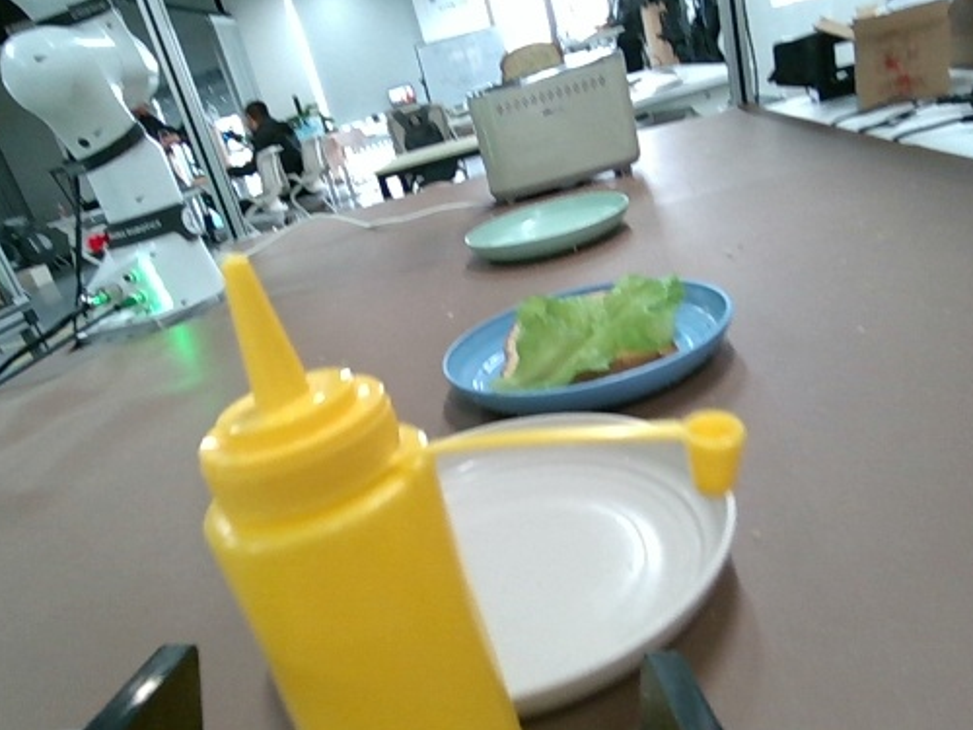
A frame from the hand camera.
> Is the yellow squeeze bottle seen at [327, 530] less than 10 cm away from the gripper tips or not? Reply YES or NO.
YES
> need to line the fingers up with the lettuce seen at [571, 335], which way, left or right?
It's right for the lettuce seen at [571, 335].
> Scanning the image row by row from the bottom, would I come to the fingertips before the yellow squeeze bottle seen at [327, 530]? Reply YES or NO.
YES.
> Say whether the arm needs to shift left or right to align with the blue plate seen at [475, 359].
For the blue plate seen at [475, 359], it's right.
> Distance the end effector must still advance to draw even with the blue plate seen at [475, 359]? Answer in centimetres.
38.6 cm along the approach axis.
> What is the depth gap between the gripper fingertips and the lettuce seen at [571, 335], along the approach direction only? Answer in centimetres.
32.1 cm ahead.
